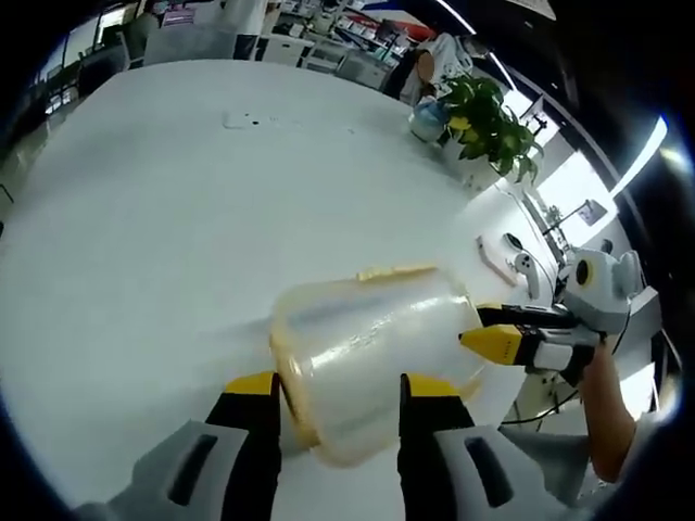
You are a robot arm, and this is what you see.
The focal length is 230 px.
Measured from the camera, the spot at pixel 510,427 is 8.6in away.
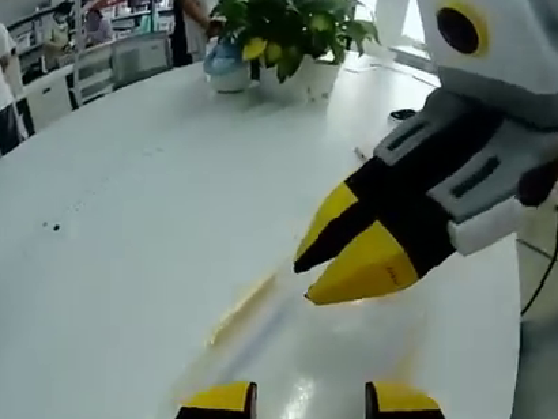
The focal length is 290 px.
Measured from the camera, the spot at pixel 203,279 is 10.9in away.
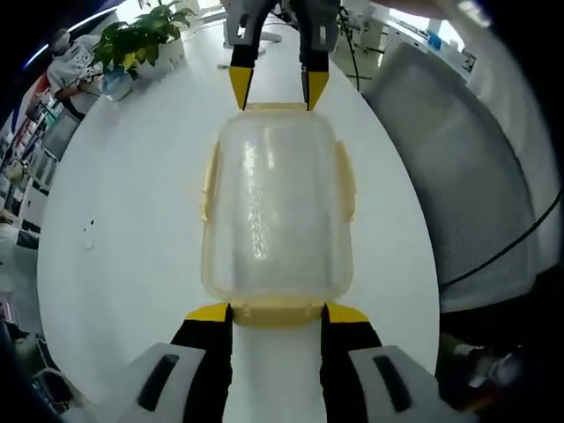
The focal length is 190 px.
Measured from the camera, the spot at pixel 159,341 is 6.8in away.
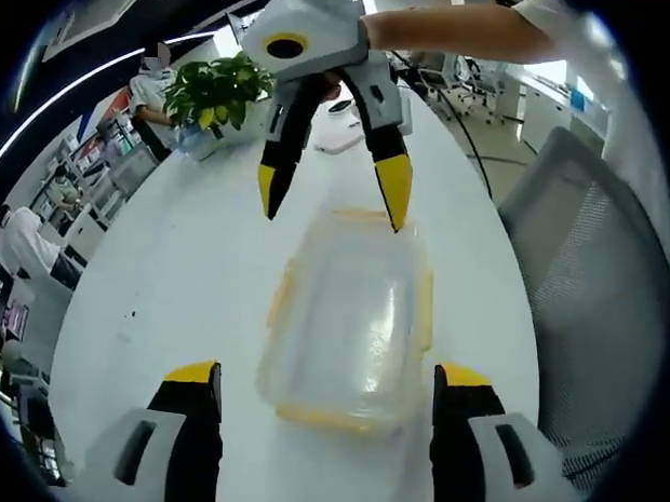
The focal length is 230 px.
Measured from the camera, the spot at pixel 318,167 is 16.4in away.
